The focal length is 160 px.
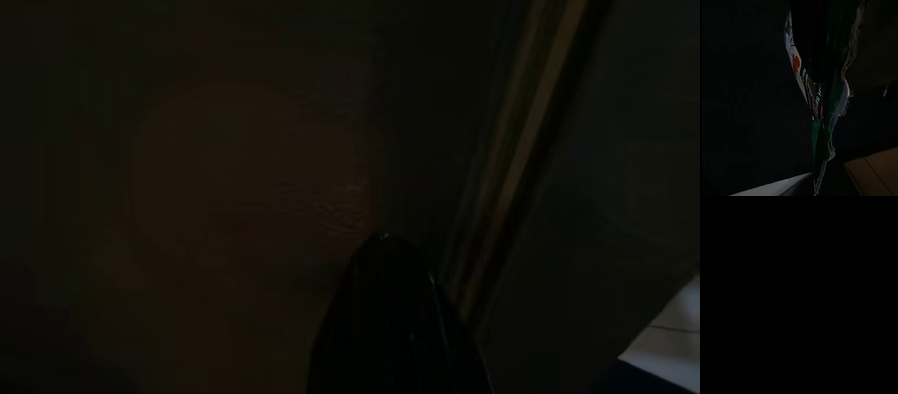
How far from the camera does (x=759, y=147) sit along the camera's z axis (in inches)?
25.15

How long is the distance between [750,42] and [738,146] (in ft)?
1.359

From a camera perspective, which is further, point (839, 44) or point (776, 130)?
point (776, 130)

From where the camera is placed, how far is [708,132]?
0.656 m

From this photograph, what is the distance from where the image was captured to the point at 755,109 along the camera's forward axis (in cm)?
64.3

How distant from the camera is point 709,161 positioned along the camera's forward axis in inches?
25.62

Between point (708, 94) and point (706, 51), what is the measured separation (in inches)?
6.73

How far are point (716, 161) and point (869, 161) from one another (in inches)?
23.60

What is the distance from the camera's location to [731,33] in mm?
654

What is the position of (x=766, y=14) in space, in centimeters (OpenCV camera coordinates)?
(-13.0, -32.9, 64.1)

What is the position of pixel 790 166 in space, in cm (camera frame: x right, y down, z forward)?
(-3.9, 27.0, 63.0)

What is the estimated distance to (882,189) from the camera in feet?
1.950

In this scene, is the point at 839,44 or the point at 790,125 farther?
the point at 790,125

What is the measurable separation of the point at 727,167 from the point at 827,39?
70.9 cm

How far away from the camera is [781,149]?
63.3 centimetres

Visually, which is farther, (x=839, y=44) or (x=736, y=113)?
(x=736, y=113)

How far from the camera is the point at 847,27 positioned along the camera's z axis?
71 mm

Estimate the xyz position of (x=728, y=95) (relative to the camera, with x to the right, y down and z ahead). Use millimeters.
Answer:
(-285, -12, 653)

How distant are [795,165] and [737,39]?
54.8 centimetres

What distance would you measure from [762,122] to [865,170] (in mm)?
439

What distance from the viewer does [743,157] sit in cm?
64.3
